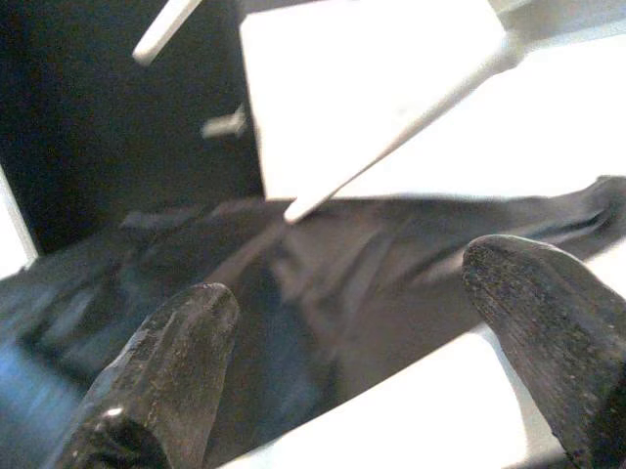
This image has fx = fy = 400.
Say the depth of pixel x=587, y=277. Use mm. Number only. 70
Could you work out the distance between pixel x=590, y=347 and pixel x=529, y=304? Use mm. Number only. 15
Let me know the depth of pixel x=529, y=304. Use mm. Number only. 75
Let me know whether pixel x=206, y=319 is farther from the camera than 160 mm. no
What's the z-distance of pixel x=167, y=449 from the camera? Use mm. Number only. 64
